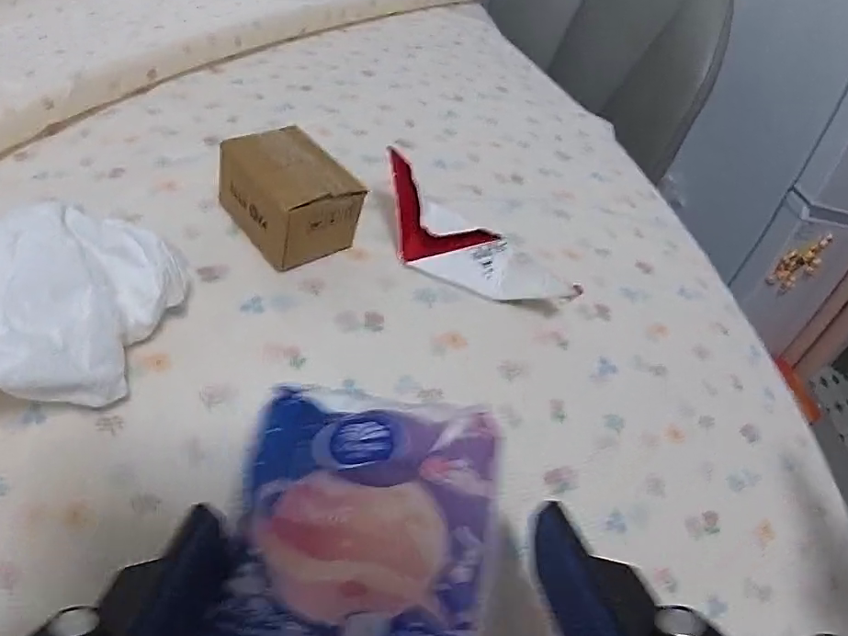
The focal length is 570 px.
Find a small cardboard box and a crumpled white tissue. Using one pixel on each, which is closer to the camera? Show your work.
Small cardboard box: at (290, 198), depth ≈ 16.6 cm
Crumpled white tissue: at (17, 303), depth ≈ 11.9 cm
Depths: 11.9 < 16.6
Closer to the camera: crumpled white tissue
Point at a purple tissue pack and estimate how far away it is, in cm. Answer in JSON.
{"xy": [367, 543], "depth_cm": 10.1}
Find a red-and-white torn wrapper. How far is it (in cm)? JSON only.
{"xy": [458, 234], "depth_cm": 20.0}
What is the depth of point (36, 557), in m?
0.110
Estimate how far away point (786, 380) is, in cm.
118.7
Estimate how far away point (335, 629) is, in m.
0.093
